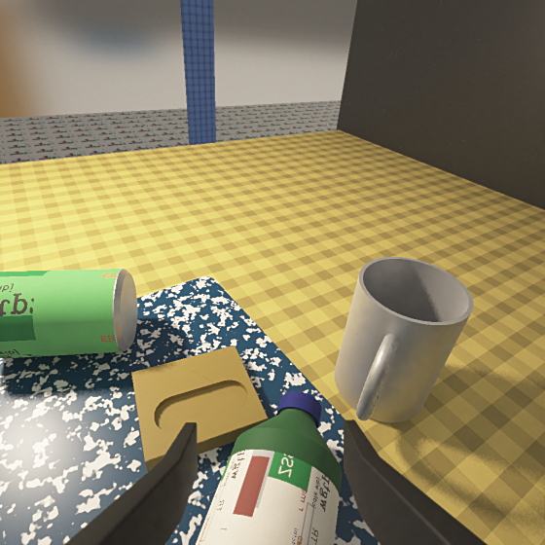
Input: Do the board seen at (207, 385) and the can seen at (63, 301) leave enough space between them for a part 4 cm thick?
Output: No.
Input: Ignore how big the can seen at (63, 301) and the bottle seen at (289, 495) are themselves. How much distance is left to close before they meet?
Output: 13 cm.
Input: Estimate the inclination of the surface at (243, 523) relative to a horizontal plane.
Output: 18 degrees.
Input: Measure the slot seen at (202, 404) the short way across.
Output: 3 cm.
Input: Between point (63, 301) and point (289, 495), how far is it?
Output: 22 cm.
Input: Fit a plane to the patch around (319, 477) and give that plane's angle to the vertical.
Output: 54 degrees.
